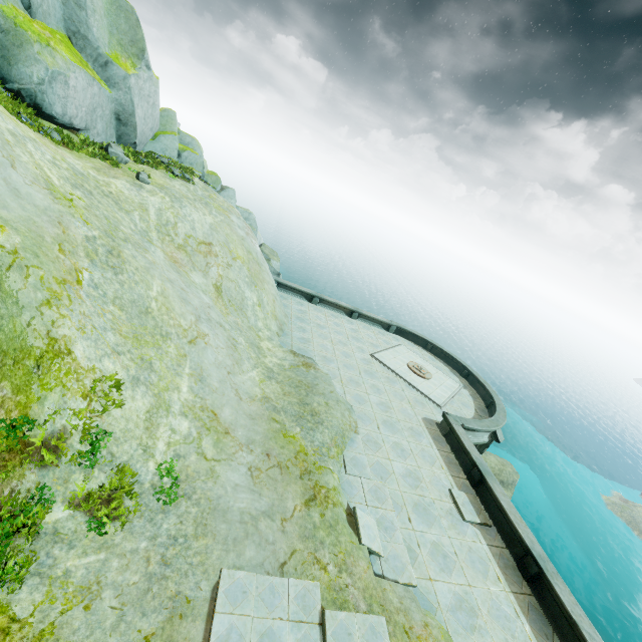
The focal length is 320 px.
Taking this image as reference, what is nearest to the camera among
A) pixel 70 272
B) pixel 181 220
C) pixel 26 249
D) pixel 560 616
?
pixel 26 249

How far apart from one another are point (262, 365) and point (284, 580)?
334 inches

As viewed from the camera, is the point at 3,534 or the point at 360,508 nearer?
the point at 3,534

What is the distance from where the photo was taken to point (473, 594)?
995 centimetres

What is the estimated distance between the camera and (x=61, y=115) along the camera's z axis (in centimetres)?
1412

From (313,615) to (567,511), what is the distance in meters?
45.9

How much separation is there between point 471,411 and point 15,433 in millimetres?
22304

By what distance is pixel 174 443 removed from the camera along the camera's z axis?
9.04 m

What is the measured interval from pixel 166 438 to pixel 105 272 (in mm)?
5157

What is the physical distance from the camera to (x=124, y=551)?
6.73 meters

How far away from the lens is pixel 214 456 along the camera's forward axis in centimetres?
953

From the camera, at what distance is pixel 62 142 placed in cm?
1347

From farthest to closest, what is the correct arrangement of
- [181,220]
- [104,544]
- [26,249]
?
[181,220] > [26,249] > [104,544]

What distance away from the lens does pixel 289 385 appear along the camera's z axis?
574 inches

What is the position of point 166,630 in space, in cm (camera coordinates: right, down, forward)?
(-291, 580, 602)

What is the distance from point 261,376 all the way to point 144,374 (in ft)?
17.6

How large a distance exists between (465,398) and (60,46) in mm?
28996

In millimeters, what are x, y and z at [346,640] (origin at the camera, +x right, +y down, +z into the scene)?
(547, 6835, 6867)

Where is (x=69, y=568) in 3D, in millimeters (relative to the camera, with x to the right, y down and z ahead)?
(-4779, 4703, 6105)

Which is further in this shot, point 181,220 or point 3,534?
point 181,220

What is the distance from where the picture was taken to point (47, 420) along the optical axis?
700cm

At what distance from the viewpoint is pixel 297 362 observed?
17.0 metres

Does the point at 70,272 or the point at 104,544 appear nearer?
the point at 104,544
